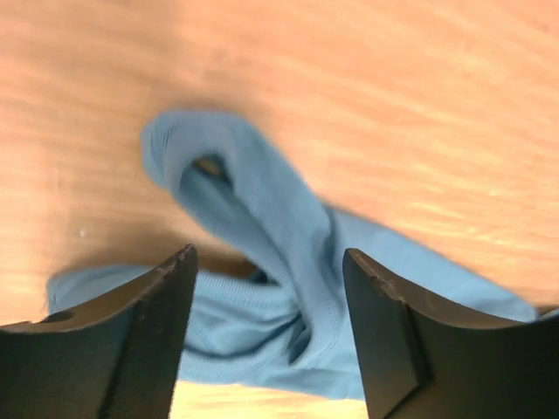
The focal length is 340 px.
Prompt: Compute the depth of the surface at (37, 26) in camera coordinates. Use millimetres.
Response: Approximately 162 mm.

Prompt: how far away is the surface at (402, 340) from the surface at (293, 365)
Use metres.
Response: roughly 0.18 m

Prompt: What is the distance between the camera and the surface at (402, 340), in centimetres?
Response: Roughly 8 cm.

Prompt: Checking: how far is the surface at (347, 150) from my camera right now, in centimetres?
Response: I'd estimate 23 cm.

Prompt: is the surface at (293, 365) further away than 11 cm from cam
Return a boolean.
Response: True

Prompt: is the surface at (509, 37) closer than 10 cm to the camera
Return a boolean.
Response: False

